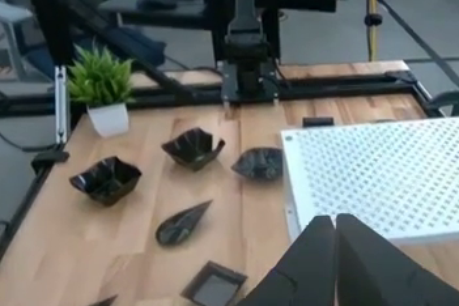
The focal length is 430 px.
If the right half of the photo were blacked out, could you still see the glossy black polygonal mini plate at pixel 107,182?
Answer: Yes
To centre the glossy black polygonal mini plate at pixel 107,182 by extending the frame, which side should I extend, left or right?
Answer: Left
